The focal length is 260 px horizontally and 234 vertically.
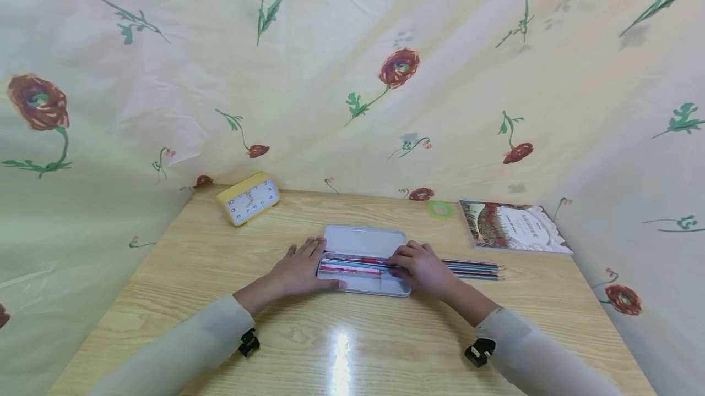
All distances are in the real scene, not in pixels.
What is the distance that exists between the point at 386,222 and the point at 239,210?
0.377 metres

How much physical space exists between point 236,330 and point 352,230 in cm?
34.4

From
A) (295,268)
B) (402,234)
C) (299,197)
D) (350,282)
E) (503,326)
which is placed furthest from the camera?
(299,197)

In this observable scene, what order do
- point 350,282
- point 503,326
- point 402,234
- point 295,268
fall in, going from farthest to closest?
point 402,234 → point 350,282 → point 295,268 → point 503,326

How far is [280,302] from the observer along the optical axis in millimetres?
535

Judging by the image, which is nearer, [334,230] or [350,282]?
[350,282]

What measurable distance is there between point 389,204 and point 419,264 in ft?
0.894

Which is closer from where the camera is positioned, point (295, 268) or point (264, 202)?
point (295, 268)

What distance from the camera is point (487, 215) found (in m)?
0.701

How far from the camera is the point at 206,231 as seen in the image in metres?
0.658

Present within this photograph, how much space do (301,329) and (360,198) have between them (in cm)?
40.0

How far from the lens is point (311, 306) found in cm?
53.0

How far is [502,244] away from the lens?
63.2 centimetres

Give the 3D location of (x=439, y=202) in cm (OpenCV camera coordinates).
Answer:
(27.4, 1.4, 74.8)

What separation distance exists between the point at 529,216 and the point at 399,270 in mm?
419

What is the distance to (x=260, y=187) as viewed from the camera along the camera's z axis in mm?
672

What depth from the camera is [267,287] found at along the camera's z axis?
1.460 ft

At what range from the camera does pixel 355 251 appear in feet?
1.986

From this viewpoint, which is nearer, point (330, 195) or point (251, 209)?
point (251, 209)

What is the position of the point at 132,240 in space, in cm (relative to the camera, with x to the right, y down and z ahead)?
(-43.7, 9.7, 54.0)

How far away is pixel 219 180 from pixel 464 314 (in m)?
0.711

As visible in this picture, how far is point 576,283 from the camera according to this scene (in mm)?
581

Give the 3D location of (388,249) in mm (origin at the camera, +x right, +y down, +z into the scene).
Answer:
(104, 132, 608)
